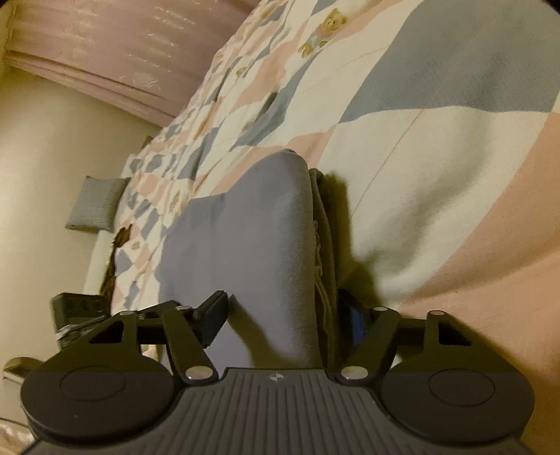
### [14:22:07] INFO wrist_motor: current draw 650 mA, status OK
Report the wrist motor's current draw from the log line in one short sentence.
The wrist motor's current draw is 650 mA.

### Does the camera see the point at column 161, row 180 from a shorter distance than the mauve curtain at pixel column 115, row 53? Return JSON.
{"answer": true}

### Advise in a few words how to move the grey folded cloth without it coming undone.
Support it from underneath, keeping it level.

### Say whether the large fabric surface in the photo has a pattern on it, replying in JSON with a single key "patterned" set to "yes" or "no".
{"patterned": "yes"}

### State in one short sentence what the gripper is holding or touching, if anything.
The gripper's fingers are touching a folded piece of grey cloth.

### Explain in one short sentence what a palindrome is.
A palindrome is a word or phrase that reads the same forwards and backwards.

